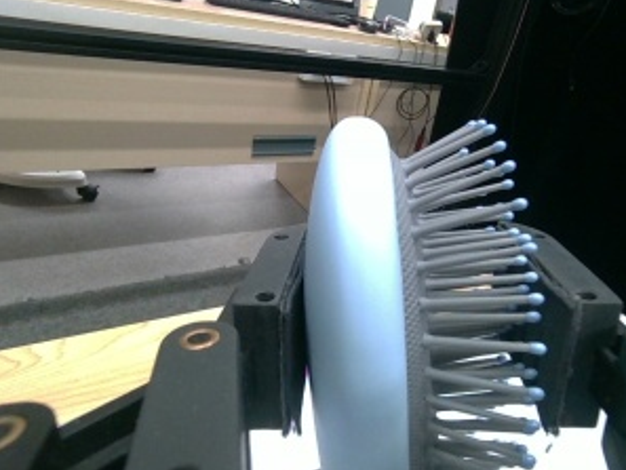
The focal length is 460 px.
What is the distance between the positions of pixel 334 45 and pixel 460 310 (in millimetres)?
1325

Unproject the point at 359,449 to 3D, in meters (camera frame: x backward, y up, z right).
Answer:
(-0.075, -0.035, 0.008)

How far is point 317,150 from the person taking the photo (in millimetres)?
1509

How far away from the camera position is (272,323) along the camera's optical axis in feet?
0.26

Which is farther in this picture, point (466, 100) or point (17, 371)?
point (466, 100)

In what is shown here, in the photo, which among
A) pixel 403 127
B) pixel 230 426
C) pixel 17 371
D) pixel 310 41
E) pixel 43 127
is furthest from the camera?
pixel 403 127

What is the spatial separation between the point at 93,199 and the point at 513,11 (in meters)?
1.52

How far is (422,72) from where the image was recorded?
1144mm

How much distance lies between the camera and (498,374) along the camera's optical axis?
0.08 meters

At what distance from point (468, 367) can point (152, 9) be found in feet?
4.02

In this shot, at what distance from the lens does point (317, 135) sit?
1472mm

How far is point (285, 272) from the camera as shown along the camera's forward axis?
9.1cm

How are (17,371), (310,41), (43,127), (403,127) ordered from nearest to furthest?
(17,371)
(43,127)
(310,41)
(403,127)

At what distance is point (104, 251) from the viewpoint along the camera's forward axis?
58.43 inches

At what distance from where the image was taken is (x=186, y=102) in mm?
1247

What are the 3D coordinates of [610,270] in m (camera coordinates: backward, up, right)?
(-1.152, -0.097, 0.800)

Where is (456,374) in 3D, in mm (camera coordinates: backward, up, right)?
(-80, -25, 26)

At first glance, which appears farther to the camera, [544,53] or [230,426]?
[544,53]

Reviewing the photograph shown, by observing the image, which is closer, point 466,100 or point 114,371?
point 114,371

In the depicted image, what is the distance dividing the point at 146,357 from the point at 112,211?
1.47 meters

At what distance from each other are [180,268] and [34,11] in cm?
75.6

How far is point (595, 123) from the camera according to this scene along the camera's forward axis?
1155 mm

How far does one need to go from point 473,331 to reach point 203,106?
1284mm
